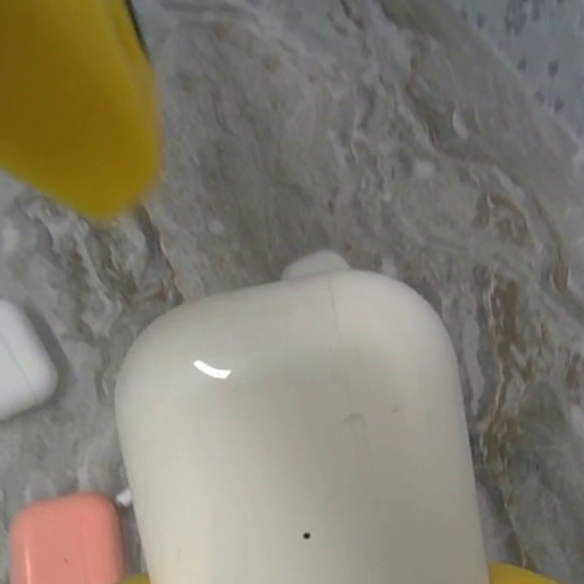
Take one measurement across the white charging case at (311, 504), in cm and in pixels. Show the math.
Real size ≈ 4.3 cm
Endpoints: (140, 533), (472, 477)
Size in the image = √((472 − 140)² + (533 − 477)²) = 337 px
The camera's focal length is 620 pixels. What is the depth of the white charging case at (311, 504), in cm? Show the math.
Depth = focal length × real size / size in the image = 620 × 4.3 / 337 = 7.9 cm
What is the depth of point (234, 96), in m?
0.44
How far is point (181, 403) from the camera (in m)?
0.07
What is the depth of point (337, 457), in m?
0.07
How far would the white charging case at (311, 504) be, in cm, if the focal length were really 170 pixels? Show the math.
Depth = focal length × real size / size in the image = 170 × 4.3 / 337 = 2.2 cm
